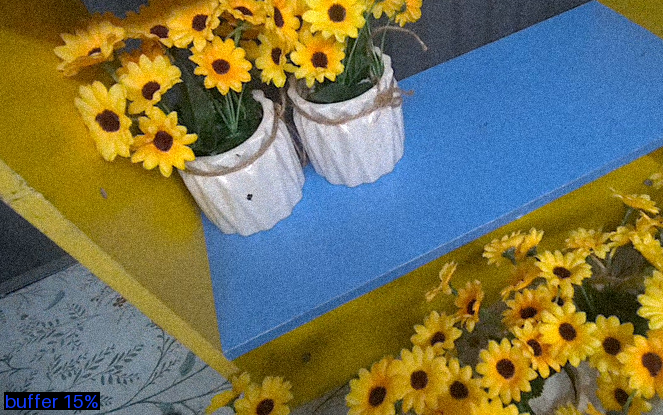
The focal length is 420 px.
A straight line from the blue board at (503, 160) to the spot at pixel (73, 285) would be 21.5 inches long.
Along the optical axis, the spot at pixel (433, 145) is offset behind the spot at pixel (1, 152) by 7.5 inches.
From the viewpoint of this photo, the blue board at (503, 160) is 13.3 inches away.
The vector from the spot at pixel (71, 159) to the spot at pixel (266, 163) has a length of 5.1 inches.
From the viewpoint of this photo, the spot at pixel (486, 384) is 10.4 inches away.
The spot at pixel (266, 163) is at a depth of 12.8 inches.
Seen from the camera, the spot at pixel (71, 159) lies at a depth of 8.7 inches.
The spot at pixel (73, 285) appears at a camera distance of 23.0 inches.
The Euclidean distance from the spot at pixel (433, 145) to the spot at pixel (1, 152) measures 11.4 inches.
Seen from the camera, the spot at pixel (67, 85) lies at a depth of 9.8 inches.
